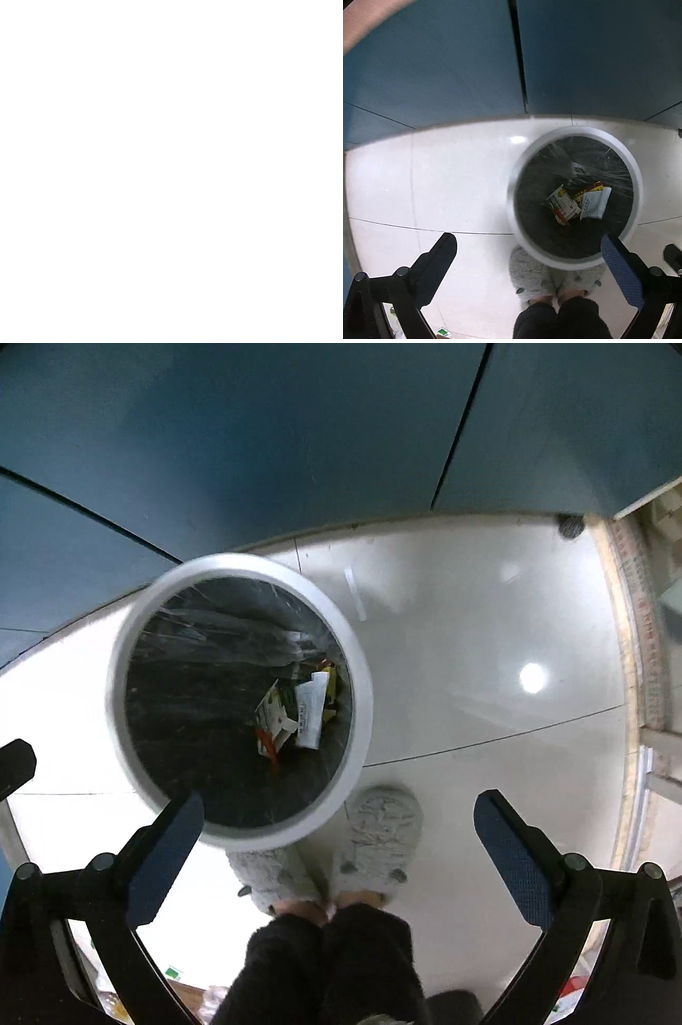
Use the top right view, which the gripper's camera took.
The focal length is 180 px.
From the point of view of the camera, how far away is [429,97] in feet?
0.957

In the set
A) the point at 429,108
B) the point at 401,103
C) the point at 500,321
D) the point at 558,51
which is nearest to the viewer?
the point at 558,51

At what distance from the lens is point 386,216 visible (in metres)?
0.597

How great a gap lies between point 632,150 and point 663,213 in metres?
0.258

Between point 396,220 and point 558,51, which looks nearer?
point 558,51

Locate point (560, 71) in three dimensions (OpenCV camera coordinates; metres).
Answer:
(0.069, -0.147, 0.228)

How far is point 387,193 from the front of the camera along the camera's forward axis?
60.1cm

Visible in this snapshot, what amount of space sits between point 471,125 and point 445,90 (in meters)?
0.280

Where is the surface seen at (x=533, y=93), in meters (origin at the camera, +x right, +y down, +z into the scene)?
(0.037, -0.143, 0.312)

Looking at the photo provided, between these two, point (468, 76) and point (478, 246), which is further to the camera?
point (478, 246)

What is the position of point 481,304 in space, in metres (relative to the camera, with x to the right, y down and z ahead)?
(-0.129, 0.506, 0.528)

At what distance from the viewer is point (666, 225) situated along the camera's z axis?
0.433 m

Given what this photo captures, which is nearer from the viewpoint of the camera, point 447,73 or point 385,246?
point 447,73

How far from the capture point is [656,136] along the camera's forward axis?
18.01 inches

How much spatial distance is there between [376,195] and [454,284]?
1.654ft

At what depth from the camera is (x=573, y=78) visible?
24.4 centimetres

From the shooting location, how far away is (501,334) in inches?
19.97

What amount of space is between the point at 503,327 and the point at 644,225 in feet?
2.230

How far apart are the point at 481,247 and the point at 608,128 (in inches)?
21.90

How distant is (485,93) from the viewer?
0.304 m

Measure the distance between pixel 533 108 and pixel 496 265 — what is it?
493 millimetres

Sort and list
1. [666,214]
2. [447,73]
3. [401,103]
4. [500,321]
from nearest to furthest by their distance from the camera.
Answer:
[447,73]
[401,103]
[666,214]
[500,321]

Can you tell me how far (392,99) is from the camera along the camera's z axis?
0.263 meters
